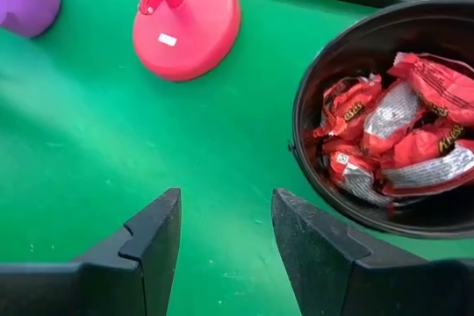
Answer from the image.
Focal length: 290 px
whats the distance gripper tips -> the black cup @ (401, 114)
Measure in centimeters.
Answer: approximately 19.6 cm
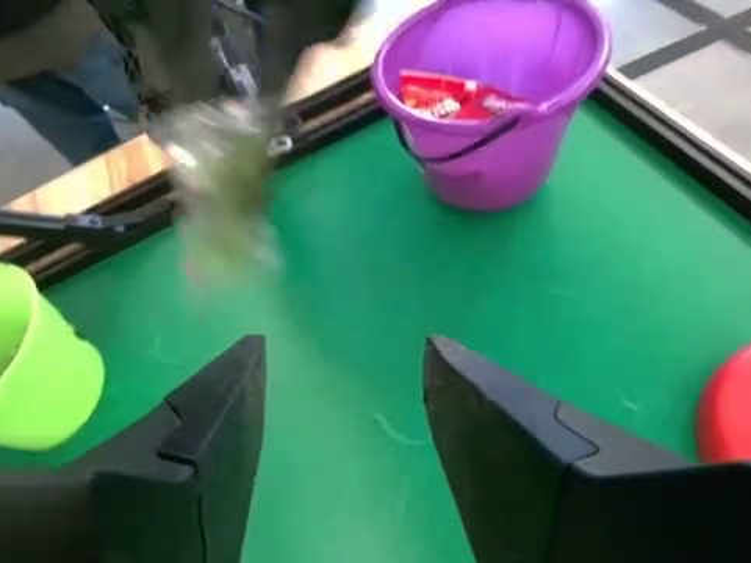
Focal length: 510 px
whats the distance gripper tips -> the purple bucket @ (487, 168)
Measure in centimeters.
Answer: approximately 31.6 cm
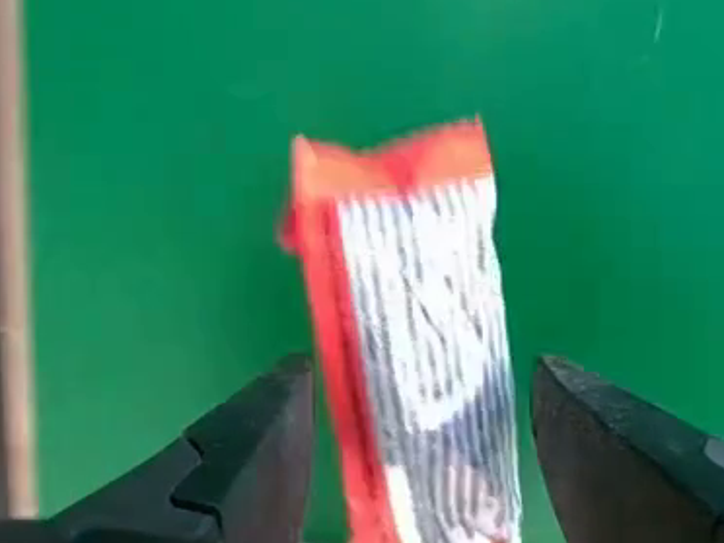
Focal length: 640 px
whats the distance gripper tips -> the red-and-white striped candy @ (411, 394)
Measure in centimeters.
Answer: approximately 0.7 cm
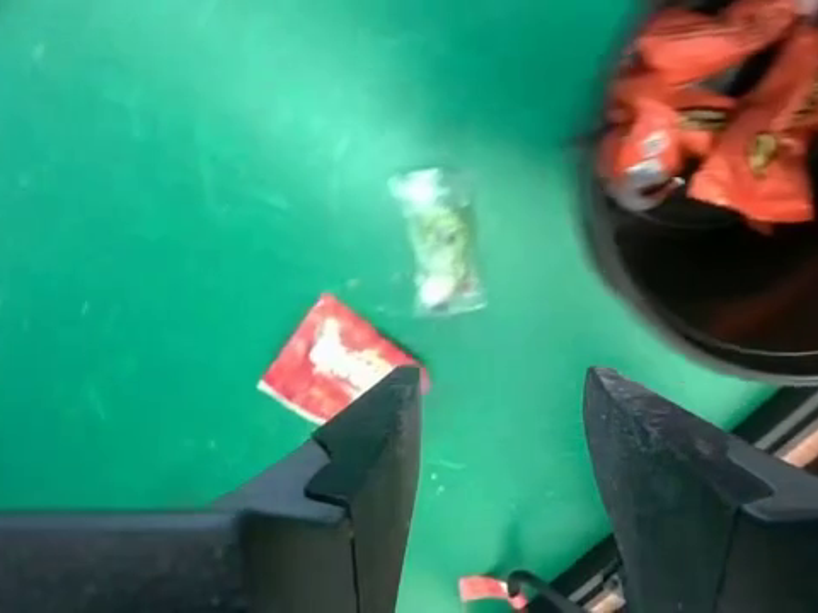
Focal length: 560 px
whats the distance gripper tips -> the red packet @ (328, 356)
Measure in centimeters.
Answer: approximately 21.3 cm
